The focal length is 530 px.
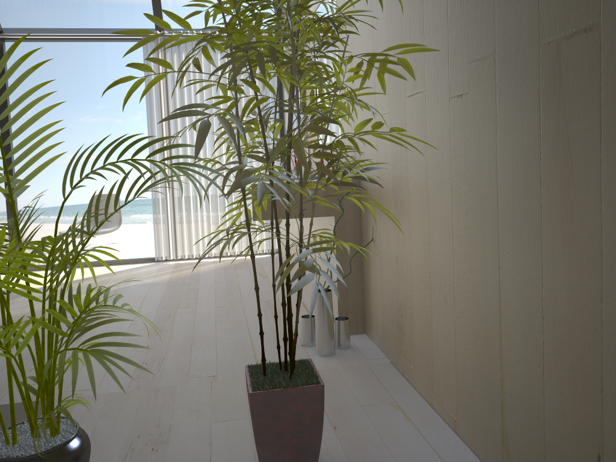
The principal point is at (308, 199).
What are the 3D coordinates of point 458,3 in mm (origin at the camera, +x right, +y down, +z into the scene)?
(425, -554, 1507)

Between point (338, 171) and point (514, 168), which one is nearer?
point (514, 168)

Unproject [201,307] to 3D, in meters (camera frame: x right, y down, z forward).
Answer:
(-0.66, 0.67, 3.29)

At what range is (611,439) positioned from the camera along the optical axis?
1.00 metres

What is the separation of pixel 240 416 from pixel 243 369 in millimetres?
426

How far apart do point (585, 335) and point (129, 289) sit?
3415 mm

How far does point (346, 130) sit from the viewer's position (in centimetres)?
282

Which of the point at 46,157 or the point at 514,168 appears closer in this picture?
the point at 514,168

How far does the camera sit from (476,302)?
1491 mm

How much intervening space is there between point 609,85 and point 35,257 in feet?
3.89

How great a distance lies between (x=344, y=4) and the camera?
4.89 ft

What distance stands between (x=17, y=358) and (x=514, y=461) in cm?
223

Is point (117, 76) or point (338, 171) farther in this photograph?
point (117, 76)

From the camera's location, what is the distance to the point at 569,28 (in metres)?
1.05

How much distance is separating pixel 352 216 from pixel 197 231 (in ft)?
8.63

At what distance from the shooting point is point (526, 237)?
1235mm

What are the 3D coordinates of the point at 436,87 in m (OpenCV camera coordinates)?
(0.41, -0.35, 1.68)

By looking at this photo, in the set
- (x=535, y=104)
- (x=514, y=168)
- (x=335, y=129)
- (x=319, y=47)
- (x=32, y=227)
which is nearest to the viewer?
(x=535, y=104)

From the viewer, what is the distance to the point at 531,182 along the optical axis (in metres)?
1.21

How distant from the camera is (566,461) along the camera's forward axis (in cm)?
113

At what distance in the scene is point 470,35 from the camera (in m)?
1.45

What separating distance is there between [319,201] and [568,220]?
537mm

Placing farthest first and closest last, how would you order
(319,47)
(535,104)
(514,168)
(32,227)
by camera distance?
(32,227) → (319,47) → (514,168) → (535,104)
